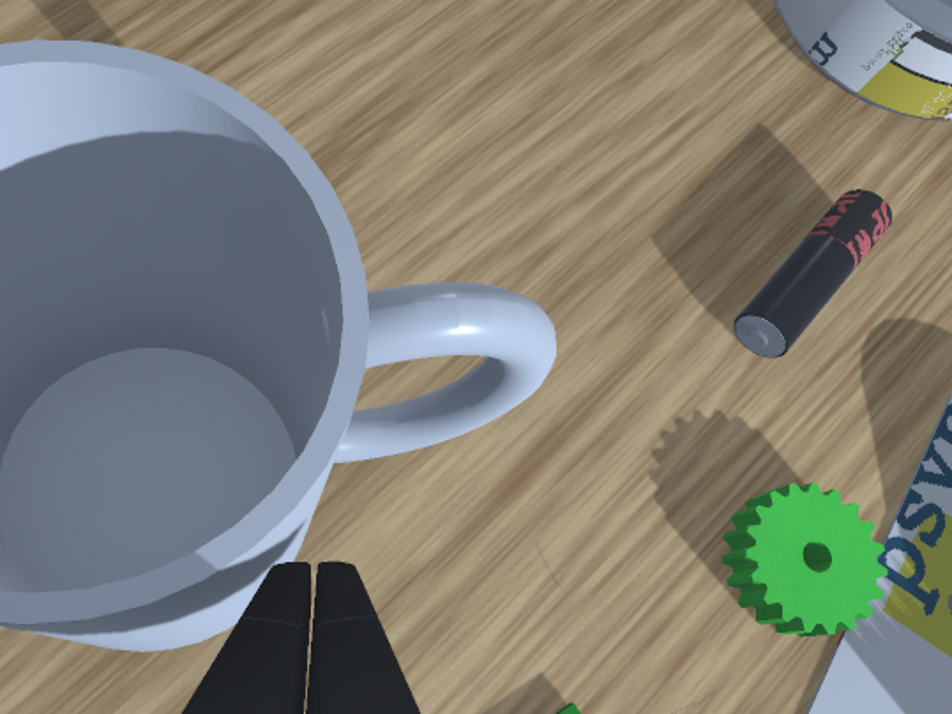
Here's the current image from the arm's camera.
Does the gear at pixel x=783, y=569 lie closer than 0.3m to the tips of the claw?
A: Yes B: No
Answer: A: Yes
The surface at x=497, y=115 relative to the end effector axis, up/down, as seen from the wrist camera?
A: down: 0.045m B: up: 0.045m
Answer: B: up: 0.045m
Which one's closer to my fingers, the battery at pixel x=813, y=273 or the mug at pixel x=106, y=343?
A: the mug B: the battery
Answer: A: the mug
